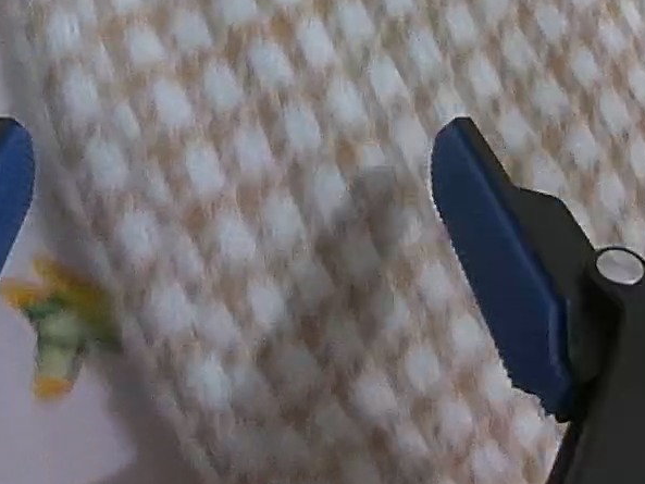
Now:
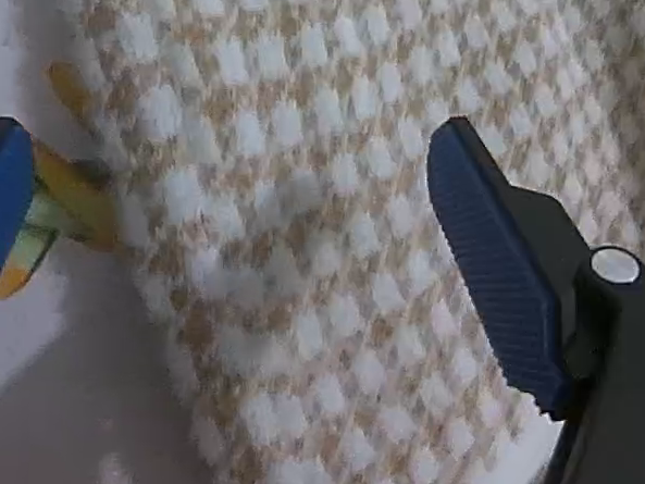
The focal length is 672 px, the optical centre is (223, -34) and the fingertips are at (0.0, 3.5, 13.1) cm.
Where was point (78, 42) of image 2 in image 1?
[59, 177]
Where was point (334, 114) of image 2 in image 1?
[338, 199]
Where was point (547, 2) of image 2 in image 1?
out of view
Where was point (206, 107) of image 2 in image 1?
[181, 223]
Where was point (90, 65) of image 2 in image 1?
[69, 191]
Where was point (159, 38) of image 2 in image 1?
[127, 163]
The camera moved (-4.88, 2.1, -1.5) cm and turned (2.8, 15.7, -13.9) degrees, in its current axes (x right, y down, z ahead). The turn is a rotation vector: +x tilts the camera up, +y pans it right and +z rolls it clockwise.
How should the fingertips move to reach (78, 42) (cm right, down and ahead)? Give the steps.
Match in image 1: (59, 177)
Lens distortion: large, but it has little effect on this depth
Without the rotation = (59, 177) rotated by (-2.8, -15.7, 13.9) degrees = (-219, 166)
Shift in x = -219 - 78 = -297 px
Pixels from centre = -219 - 223 = -442 px
Depth = (focal length * move right - pixels from centre * move ahead) / shift = (672 * (-4.88) - (-442) * (-1.5)) / (-297) = (-3279.36 - 663) / (-297) = -3942.36 / (-297) = 13.3 cm
Right of the camera = (x - centre x) * depth / focal length = (78 - 223) * 13.3 / 672 = -2.9 cm
Down from the camera = (y - centre y) * depth / focal length = (42 - (-34)) * 13.3 / 672 = 1.5 cm
From the fingertips = (right, down, depth) - fingertips = (-2.9, 1.5, 13.3) - (0.0, 3.5, 13.1) = (-2.9, -2.0, 0.2) cm
Is that point where the fingertips would close? maybe
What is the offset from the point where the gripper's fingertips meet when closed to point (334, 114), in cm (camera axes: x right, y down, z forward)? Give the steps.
Match in image 1: (338, 199)
Lens distortion: large, but it has little effect on this depth
Without the rotation = (338, 199) rotated by (-2.8, -15.7, 13.9) degrees = (90, 236)
Shift in x = 90 - 334 = -244 px
Pixels from centre = 90 - 223 = -133 px
Depth = (focal length * move right - pixels from centre * move ahead) / shift = (672 * (-4.88) - (-133) * (-1.5)) / (-244) = (-3279.36 - 199.5) / (-244) = -3478.86 / (-244) = 14.3 cm
Right of the camera = (x - centre x) * depth / focal length = (334 - 223) * 14.3 / 672 = 2.4 cm
Down from the camera = (y - centre y) * depth / focal length = (114 - (-34)) * 14.3 / 672 = 3.1 cm
From the fingertips = (right, down, depth) - fingertips = (2.4, 3.1, 14.3) - (0.0, 3.5, 13.1) = (2.4, -0.4, 1.2) cm
Is that point where the fingertips would close? maybe
